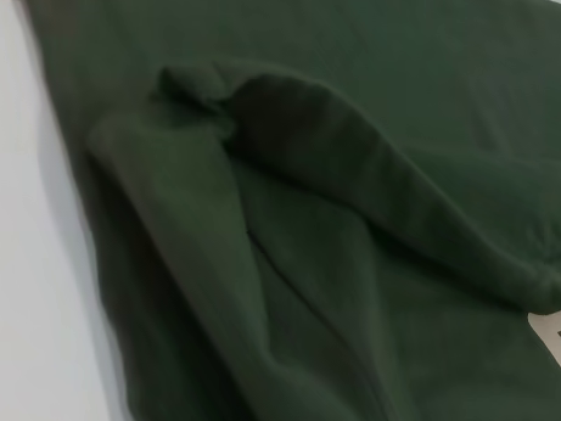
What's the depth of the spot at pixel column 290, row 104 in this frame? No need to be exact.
Approximately 25 centimeters.
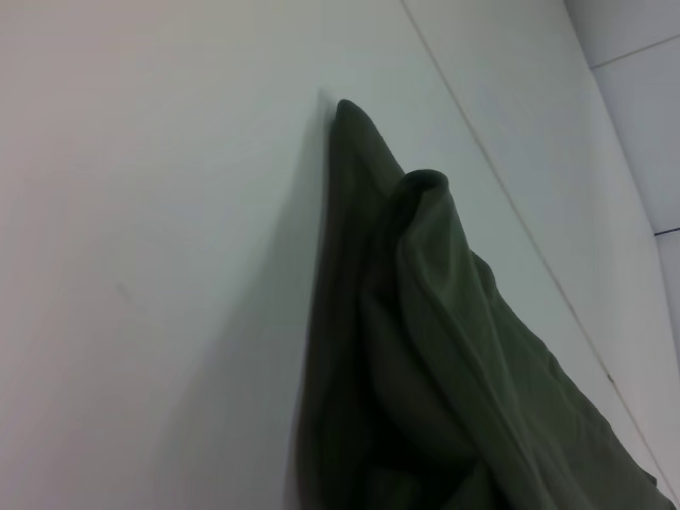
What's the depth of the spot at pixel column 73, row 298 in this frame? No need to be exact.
Approximately 14 centimeters.
